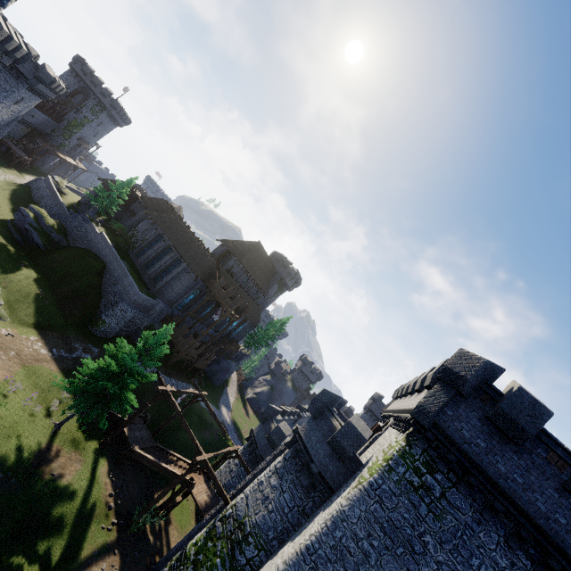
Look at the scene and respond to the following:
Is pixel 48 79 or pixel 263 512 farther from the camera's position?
pixel 48 79

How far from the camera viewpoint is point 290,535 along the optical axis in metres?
15.4

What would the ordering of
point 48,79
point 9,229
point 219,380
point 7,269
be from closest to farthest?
point 7,269 → point 9,229 → point 48,79 → point 219,380

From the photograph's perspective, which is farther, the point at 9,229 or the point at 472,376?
the point at 9,229

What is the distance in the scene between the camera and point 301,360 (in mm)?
77250

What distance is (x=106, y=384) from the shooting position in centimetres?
1931

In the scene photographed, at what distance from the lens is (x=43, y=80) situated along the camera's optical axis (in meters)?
39.1

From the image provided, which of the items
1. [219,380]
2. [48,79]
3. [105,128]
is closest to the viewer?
[48,79]

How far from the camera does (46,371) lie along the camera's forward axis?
24.1m

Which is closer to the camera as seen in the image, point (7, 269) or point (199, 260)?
point (7, 269)

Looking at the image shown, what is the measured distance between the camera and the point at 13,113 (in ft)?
144

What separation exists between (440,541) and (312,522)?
18.3ft

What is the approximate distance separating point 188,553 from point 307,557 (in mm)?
10469

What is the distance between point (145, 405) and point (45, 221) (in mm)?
31975

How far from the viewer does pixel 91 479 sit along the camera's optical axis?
780 inches

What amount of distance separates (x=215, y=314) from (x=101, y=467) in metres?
22.4

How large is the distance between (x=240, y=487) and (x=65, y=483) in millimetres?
11228

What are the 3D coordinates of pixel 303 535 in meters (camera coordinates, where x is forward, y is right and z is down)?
(12.73, 0.82, 11.16)

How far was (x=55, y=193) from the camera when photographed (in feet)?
152

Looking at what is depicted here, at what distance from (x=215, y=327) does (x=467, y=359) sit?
4515 centimetres

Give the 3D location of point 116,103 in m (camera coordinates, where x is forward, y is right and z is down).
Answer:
(63.41, -37.55, -40.52)

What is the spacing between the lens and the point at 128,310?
111 ft

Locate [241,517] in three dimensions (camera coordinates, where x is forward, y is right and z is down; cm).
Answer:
(1706, -264, 1389)
